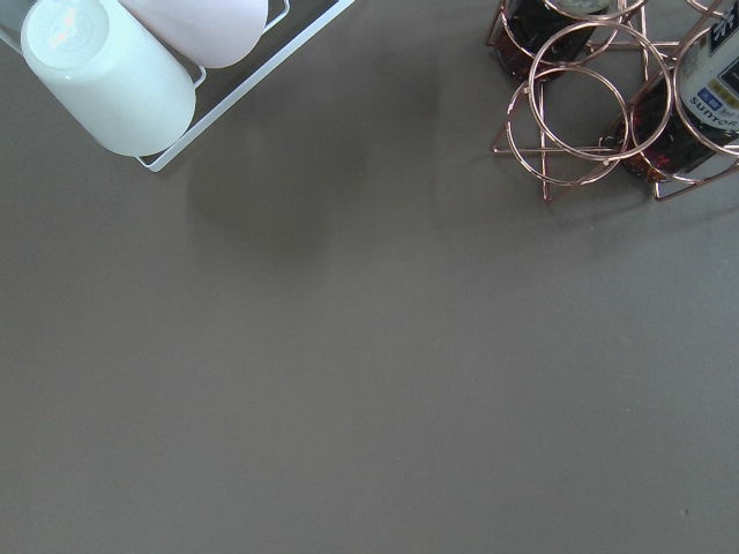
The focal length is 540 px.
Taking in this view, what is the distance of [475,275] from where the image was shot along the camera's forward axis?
16.94 inches

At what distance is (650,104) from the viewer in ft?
1.195

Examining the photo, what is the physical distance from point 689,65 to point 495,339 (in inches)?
8.85

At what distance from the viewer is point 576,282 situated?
429 millimetres

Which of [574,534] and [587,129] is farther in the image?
[587,129]

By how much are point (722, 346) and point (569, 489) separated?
0.544 feet

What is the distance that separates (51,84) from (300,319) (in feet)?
0.748

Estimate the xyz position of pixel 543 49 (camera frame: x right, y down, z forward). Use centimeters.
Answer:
(10.6, -14.1, 32.7)

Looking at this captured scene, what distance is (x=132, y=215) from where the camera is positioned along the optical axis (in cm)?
43.6

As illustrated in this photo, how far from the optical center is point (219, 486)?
41.6 cm

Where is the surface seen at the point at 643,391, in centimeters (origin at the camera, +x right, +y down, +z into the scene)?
(21.5, 8.8, 42.1)

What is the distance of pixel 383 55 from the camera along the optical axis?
44.7 centimetres

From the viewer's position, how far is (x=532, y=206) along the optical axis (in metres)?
0.435

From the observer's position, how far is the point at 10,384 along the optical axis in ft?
1.391

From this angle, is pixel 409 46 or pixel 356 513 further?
pixel 409 46

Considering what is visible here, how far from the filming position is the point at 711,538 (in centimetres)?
41.0

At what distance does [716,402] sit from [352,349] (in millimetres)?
288

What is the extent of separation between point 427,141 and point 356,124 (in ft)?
0.199

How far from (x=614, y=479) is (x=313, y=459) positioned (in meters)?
0.234

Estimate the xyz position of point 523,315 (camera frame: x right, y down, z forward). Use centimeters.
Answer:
(12.2, 2.8, 42.7)
